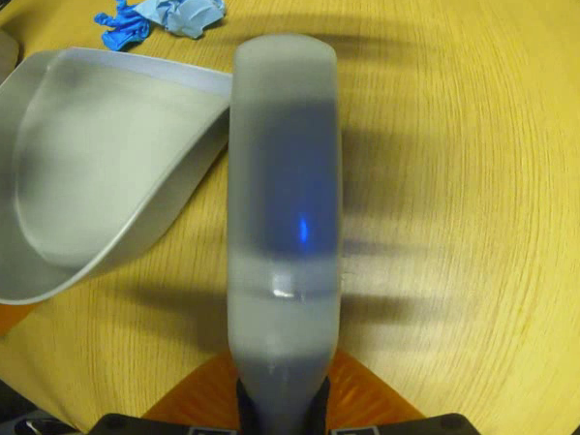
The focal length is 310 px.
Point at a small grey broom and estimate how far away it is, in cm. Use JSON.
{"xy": [284, 210], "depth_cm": 8.1}
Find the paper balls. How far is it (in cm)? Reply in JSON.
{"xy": [168, 15], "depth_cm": 13.7}
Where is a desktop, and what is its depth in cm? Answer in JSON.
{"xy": [506, 161], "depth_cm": 12.8}
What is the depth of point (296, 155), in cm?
8.1
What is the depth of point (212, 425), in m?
0.07
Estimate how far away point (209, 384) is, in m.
0.10
